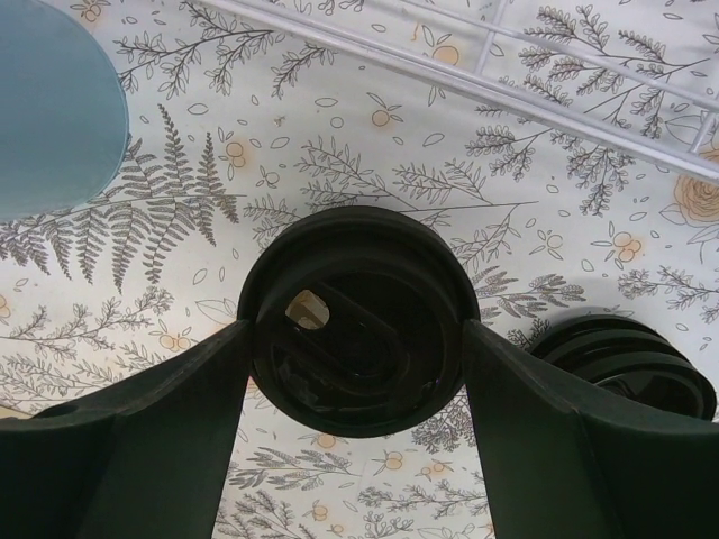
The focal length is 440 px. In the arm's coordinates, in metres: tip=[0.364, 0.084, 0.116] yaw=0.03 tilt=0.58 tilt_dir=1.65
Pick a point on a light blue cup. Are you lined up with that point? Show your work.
Light blue cup: pixel (63, 106)
Where the gripper would land: (355, 330)
Offset right in the picture ≈ -0.128 m
Offset up in the picture ≈ 0.077 m
Picture right, in the arm's axes = (cos(yaw), sin(yaw)) = (cos(0.03), sin(0.03)) = (1.000, 0.030)
Picture up, in the arm's axes = (-sin(yaw), cos(yaw)) = (-0.030, 1.000)
Move = offset right × picture right + offset up × picture up = -0.128 × (1.000, 0.030) + 0.077 × (-0.030, 1.000) = (-0.130, 0.073) m
New position = tip + move = (0.364, 0.084) + (-0.130, 0.073) = (0.234, 0.157) m
Length of the move = √((-0.130)² + 0.073²) = 0.149 m
Lined up (within 0.02 m)? 0.149 ≥ 0.02, so no
